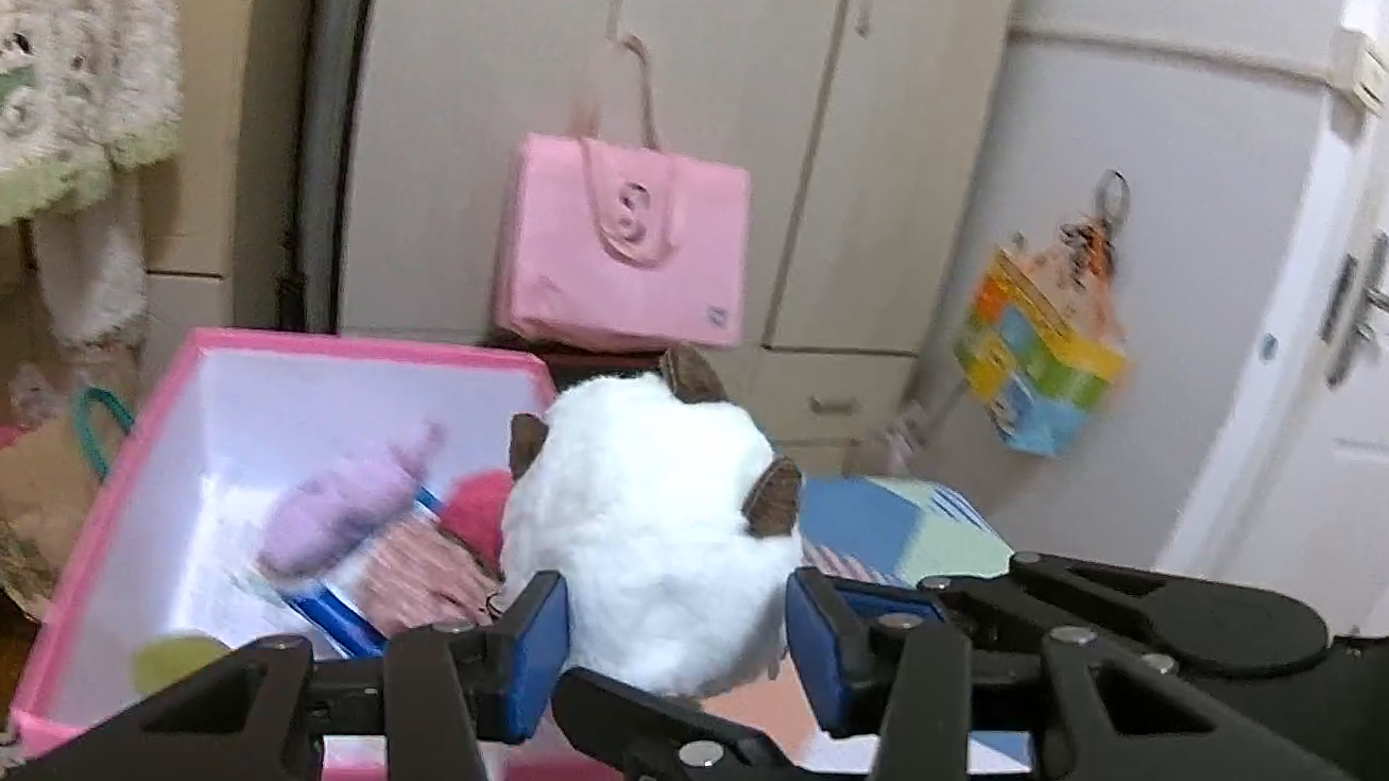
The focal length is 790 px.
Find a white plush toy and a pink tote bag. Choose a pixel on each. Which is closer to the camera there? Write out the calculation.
White plush toy: at (654, 493), depth ≈ 15.8 cm
Pink tote bag: at (624, 244), depth ≈ 102.6 cm
Depths: 15.8 < 102.6
Closer to the camera: white plush toy
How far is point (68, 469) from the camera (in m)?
0.78
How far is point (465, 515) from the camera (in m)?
0.36
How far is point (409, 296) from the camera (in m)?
1.07
